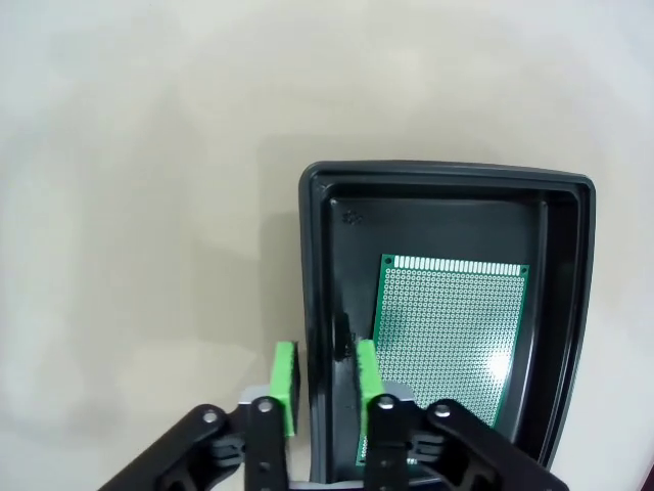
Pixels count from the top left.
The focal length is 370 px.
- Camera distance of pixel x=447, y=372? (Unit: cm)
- Looks like 17.7cm.
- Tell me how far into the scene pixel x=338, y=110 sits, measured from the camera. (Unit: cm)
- Roughly 15.9cm from the viewpoint.
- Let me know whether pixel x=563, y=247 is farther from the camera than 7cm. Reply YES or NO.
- YES
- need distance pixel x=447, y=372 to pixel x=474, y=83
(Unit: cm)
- Straight line: 14.7cm.
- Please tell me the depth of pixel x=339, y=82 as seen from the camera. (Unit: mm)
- Around 157mm.
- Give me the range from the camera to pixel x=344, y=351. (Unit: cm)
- I'd estimate 17.2cm.
